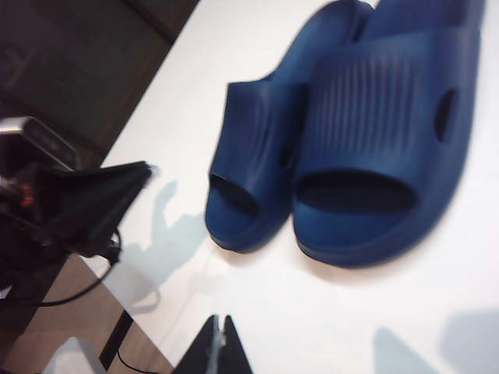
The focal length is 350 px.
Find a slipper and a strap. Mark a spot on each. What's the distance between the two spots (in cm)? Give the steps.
Slipper: pixel (385, 140), depth ≈ 22.0 cm
Strap: pixel (380, 93), depth ≈ 22.4 cm
Offset across the image ≈ 3.0 cm
Depth offset = 22.4 - 22.0 = 0.4 cm
Total distance = sqrt(offset across the image^2 + depth offset^2) = sqrt(3.0^2 + 0.4^2) = 3.0 cm
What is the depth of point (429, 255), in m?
0.222
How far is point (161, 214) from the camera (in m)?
0.466
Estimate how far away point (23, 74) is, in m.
2.044
